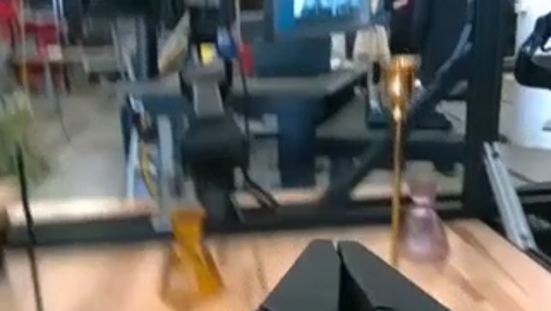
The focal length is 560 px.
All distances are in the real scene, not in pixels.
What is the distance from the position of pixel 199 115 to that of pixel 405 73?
33.7cm

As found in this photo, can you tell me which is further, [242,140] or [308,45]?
[308,45]

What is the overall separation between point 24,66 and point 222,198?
3.619 m

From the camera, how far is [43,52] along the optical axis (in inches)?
152.89

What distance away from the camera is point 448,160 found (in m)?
0.962

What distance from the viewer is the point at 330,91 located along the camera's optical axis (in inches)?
44.12

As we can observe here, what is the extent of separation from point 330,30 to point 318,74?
127mm

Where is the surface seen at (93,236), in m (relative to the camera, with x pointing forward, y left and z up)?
(0.725, 0.236, -0.105)

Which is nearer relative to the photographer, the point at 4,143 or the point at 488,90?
the point at 4,143

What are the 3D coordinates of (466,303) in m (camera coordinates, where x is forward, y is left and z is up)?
(0.545, -0.190, -0.147)

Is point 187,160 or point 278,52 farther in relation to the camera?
point 278,52

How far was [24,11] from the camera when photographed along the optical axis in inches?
149.70

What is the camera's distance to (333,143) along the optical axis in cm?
108.4

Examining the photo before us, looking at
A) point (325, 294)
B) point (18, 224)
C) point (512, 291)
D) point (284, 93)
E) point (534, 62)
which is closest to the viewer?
point (325, 294)

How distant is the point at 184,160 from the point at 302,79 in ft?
1.824

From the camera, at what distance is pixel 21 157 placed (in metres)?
0.579

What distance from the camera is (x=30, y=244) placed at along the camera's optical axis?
57.9cm

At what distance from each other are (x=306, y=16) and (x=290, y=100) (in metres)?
0.163

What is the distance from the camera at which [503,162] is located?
74.2cm

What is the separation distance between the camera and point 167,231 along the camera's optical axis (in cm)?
73.3

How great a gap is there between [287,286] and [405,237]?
613 millimetres

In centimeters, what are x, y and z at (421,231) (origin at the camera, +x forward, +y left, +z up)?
(65.5, -17.3, -9.0)

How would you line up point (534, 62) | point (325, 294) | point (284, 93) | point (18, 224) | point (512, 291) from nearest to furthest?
point (325, 294)
point (512, 291)
point (18, 224)
point (534, 62)
point (284, 93)
